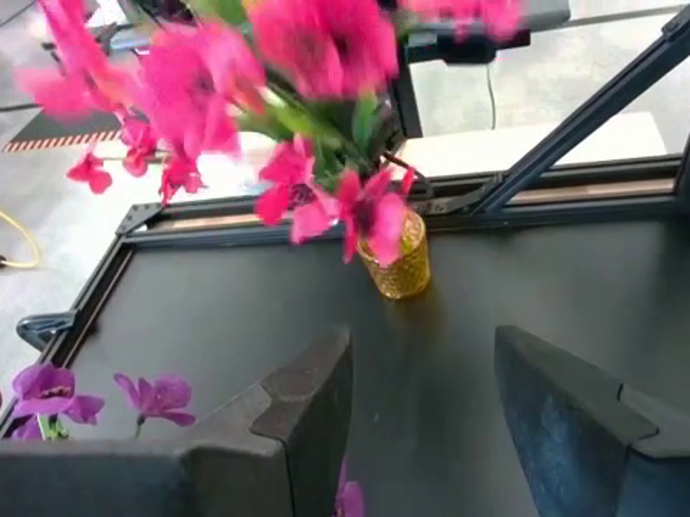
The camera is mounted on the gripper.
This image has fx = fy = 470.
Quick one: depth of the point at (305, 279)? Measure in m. 0.57 m.
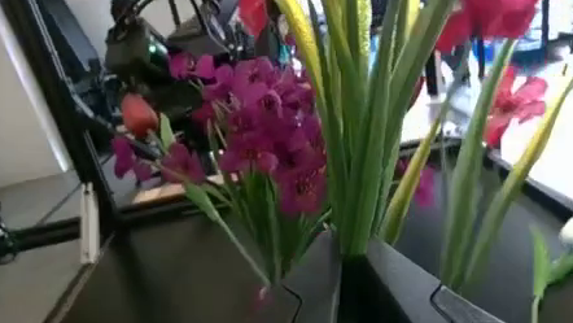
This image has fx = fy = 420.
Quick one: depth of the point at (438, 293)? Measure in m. 0.07 m.
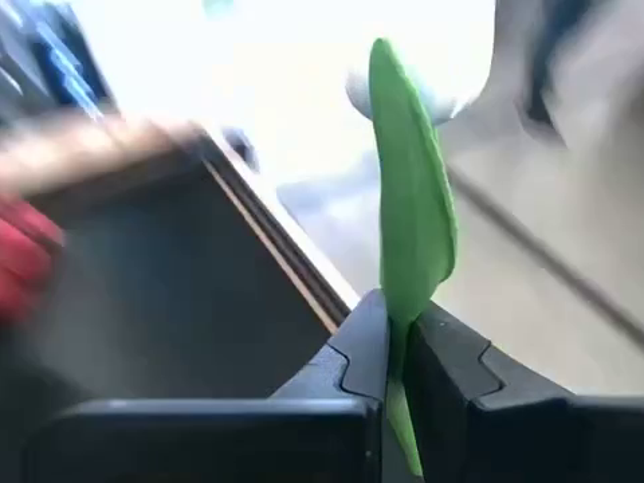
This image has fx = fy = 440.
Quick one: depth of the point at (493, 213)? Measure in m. 1.84 m.
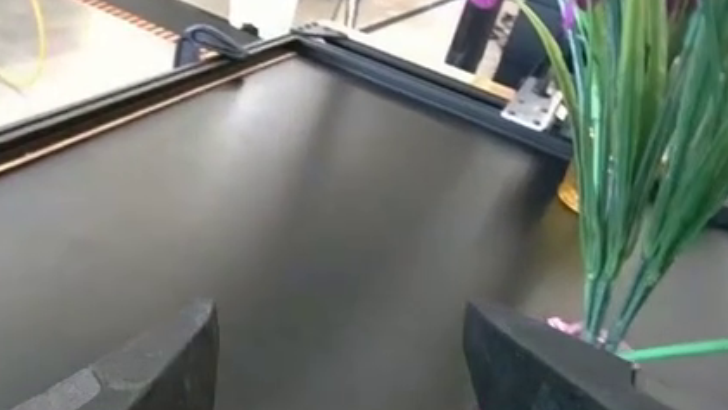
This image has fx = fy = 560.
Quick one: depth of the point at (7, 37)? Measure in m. 2.63 m.
